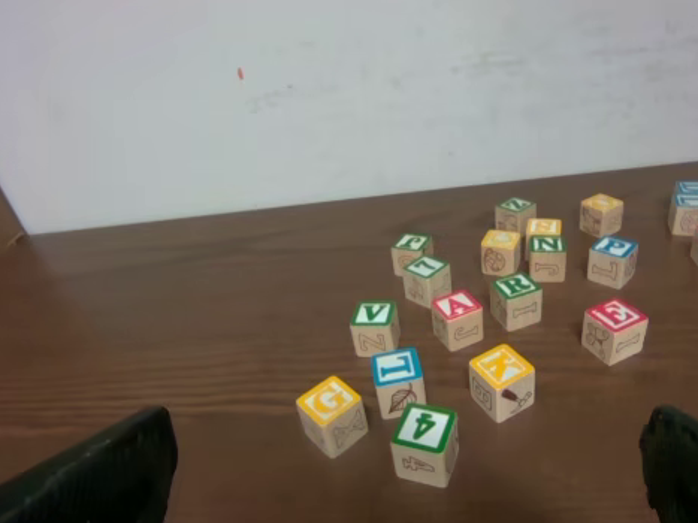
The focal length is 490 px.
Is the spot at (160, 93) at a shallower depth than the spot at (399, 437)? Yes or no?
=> No.
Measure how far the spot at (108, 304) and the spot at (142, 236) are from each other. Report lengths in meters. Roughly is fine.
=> 0.15
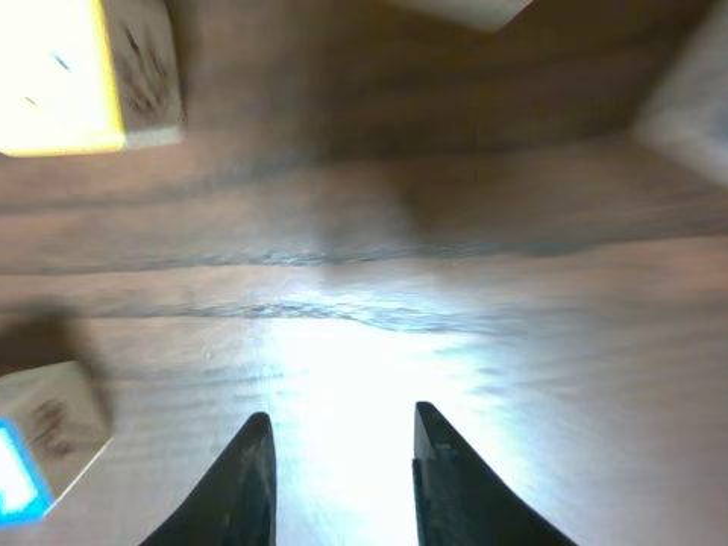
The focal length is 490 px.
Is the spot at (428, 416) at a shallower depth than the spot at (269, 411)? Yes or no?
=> Yes.
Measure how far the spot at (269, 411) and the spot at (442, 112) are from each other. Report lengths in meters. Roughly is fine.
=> 0.10
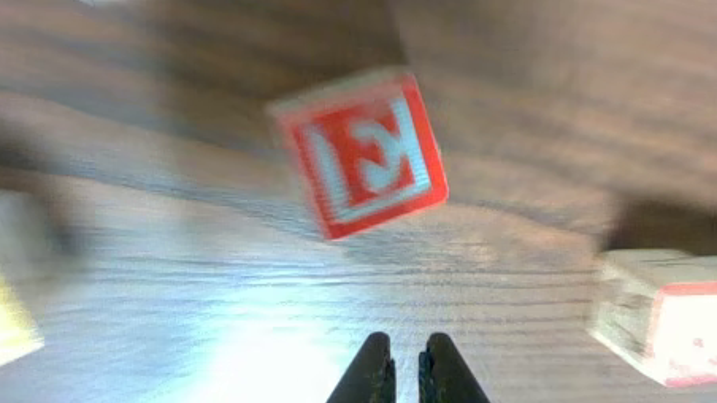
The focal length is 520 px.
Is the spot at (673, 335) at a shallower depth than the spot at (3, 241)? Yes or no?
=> No.
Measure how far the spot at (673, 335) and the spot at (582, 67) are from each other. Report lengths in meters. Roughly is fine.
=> 0.08
